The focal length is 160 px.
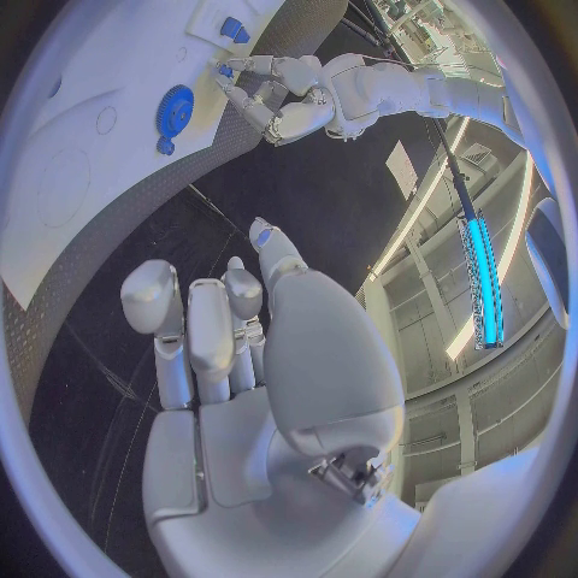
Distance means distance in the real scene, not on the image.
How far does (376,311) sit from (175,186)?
2.68 meters

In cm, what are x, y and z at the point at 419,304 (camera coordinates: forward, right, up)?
(222.9, 234.5, -21.6)

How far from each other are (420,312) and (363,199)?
2339 millimetres

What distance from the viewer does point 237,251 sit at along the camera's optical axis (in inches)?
36.09

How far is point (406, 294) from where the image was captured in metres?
2.46

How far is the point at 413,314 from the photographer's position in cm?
229.0

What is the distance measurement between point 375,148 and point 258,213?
822mm

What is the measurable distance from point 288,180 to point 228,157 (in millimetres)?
503

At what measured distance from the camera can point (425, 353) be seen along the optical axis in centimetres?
188.5

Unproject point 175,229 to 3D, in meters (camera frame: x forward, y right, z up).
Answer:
(0.682, -0.536, 0.234)

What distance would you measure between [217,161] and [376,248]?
3.546ft

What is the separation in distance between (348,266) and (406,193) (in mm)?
643

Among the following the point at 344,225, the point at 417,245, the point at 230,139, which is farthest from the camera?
the point at 417,245

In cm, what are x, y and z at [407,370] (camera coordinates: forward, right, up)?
(205.3, 199.7, -105.7)

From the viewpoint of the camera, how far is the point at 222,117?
0.823 ft

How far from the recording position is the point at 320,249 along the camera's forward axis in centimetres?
102.9

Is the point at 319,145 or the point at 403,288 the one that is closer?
the point at 319,145

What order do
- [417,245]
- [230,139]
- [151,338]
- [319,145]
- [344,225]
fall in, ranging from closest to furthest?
[230,139]
[151,338]
[319,145]
[344,225]
[417,245]

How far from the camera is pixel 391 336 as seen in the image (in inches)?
90.93

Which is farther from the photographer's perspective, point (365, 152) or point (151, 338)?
point (365, 152)

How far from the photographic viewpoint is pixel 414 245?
217.0cm

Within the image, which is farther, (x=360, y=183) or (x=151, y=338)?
(x=360, y=183)

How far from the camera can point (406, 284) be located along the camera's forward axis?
8.171 ft
